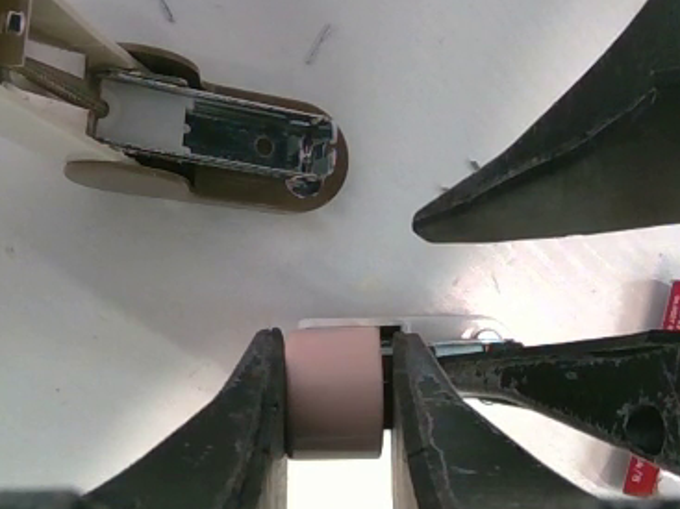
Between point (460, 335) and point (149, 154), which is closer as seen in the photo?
point (149, 154)

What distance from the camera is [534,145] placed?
0.151m

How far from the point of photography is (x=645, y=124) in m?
0.126

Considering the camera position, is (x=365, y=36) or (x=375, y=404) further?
(x=365, y=36)

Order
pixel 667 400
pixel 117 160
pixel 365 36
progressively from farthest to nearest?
pixel 365 36, pixel 117 160, pixel 667 400

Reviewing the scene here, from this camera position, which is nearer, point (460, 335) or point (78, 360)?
point (78, 360)

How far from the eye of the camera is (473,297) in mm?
220

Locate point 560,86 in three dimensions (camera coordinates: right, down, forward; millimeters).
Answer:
(66, -50, 237)

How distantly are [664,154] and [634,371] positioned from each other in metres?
0.040

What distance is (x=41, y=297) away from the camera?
0.174 meters

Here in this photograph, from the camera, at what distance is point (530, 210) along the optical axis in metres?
0.163

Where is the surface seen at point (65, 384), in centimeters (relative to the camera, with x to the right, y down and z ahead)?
(-6.0, 2.8, 17.5)

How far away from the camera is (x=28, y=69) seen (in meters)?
0.135

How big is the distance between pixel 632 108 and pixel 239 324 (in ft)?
0.346

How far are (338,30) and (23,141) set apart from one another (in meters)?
0.093

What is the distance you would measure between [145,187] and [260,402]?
0.279ft

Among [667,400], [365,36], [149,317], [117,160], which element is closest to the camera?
[667,400]

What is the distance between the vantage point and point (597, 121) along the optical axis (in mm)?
133

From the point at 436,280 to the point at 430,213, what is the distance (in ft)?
0.134

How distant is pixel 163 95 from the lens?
16.9cm

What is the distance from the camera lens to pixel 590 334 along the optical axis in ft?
0.774

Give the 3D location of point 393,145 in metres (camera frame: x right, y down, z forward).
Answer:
(0.014, -0.029, 0.213)

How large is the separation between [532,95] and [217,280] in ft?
0.358
